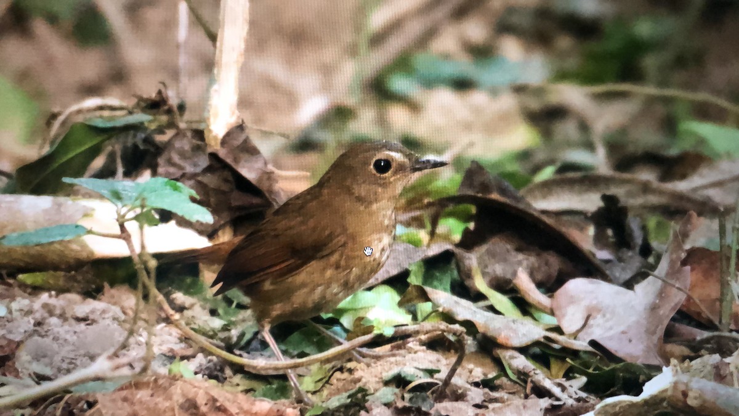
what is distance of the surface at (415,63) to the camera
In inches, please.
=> 13.9 in.
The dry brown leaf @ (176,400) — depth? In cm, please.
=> 26.2 cm.
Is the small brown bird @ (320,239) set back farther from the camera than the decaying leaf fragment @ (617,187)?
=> No.
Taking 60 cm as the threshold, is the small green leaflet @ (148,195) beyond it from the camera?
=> No.
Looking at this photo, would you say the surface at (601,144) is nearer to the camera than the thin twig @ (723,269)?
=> No.
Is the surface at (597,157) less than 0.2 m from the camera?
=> No.
